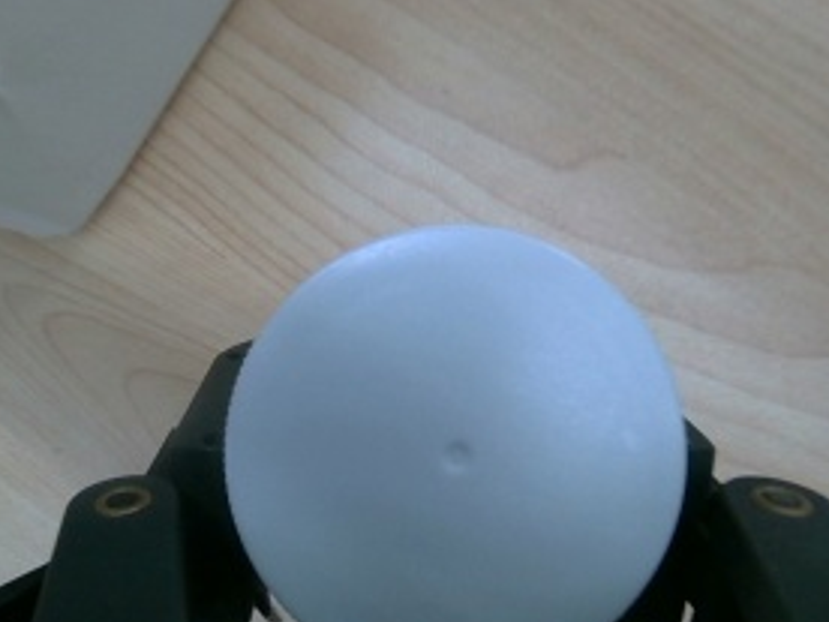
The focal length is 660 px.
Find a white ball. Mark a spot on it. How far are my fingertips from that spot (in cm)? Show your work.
Where the fingertips would meet: pixel (411, 392), depth ~ 11.2 cm
White ball: pixel (455, 452), depth ~ 6.6 cm
Forward = object depth - fingertip depth = 6.6 - 11.2 = -4.6 cm
Right of the fingertips ~ 0.1 cm
Down from the fingertips ~ 0.3 cm
Total distance = sqrt(forward**2 + right**2 + down**2) = sqrt((-4.6)**2 + 0.1**2 + 0.3**2) = 4.6 cm
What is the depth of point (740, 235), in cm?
17.3
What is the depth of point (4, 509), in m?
0.188
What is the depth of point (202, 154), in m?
0.184
